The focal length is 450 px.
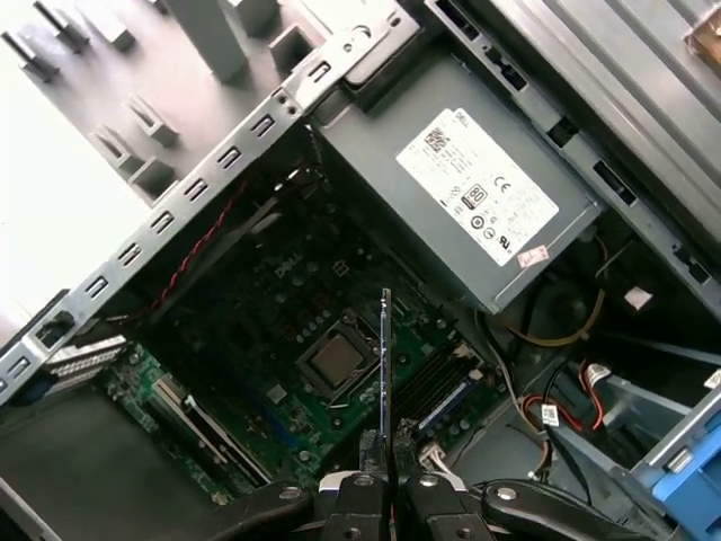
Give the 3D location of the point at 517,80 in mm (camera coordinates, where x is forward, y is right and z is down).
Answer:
(217, 78, -96)

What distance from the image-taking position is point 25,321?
38.2cm

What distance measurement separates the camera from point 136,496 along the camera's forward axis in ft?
1.021

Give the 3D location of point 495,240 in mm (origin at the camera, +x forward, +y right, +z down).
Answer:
(227, 69, -18)

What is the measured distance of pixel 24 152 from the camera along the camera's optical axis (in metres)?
0.379

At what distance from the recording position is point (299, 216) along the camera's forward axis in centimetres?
36.5

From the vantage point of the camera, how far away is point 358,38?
213 millimetres

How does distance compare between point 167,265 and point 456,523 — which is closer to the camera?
point 456,523

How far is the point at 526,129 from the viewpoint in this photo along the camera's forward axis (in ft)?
0.741

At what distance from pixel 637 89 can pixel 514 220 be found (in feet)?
0.860

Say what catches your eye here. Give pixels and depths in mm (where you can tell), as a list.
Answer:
- grey power supply (484, 203): 227 mm
- socket (335, 358): 362 mm
- ram (385, 373)

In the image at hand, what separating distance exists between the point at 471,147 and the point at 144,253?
0.169 metres

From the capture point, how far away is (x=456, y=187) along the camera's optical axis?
0.227m

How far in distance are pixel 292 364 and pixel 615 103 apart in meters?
0.356

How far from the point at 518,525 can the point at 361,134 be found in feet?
0.600

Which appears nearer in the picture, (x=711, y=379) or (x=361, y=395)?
(x=711, y=379)

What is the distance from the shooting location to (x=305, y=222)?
367mm

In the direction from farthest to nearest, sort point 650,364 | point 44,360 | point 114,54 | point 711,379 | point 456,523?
point 114,54
point 650,364
point 711,379
point 44,360
point 456,523
